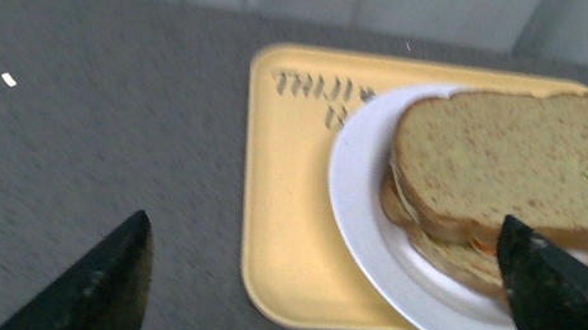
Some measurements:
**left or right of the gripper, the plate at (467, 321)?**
Right.

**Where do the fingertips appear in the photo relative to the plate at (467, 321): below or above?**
Above.

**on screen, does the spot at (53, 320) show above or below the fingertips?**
Below.

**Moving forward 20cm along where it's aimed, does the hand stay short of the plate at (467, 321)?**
No.

